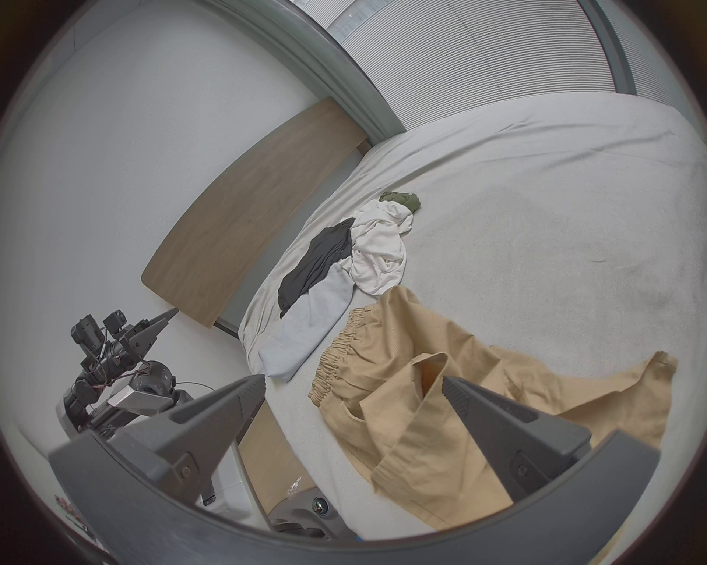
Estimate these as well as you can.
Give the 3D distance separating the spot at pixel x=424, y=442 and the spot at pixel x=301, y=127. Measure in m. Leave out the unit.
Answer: 1.309
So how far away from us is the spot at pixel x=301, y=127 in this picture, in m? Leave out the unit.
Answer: 0.880
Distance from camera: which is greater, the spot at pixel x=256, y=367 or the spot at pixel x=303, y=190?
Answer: spot at pixel x=303, y=190
